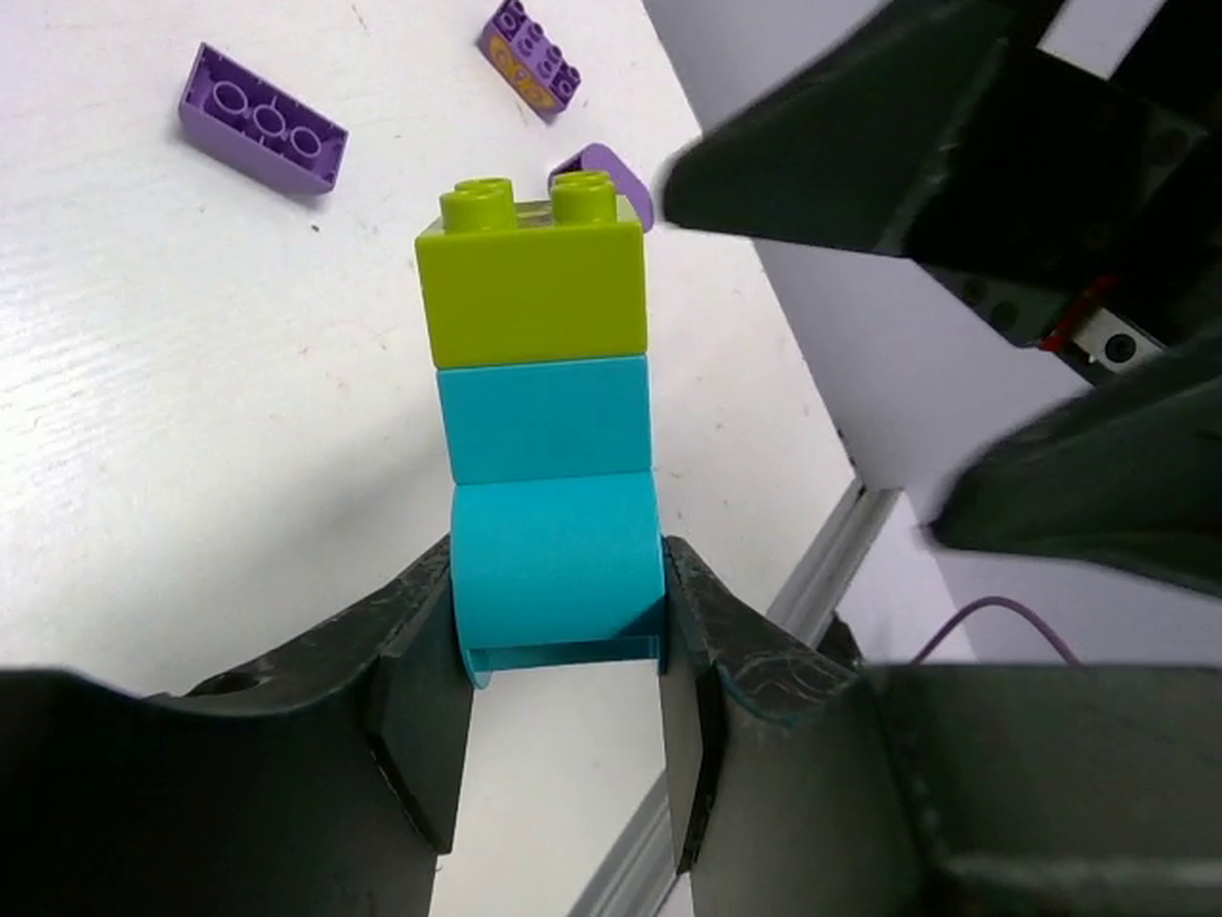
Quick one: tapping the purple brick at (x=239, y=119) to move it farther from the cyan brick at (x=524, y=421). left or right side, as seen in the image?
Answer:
Right.
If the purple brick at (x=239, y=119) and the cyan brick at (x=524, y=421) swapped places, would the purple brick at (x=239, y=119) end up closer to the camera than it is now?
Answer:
Yes.
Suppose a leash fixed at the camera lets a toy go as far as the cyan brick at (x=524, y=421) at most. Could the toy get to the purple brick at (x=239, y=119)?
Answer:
No.
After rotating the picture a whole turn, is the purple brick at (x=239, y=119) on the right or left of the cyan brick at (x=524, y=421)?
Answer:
Left.
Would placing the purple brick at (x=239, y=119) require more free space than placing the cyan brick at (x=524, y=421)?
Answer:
Yes.
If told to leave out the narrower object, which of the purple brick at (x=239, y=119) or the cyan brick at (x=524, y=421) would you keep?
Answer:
The purple brick.
